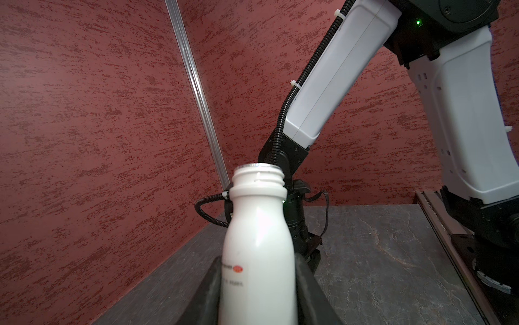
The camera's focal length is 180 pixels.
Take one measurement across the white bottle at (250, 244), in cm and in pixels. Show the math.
Actual size ≈ 3.1 cm
Opposite edges: (223, 244), (292, 244)
Size in pixels = 292 - 223 = 69 px
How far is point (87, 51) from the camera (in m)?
0.505
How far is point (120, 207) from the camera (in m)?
0.530
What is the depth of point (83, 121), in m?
0.481
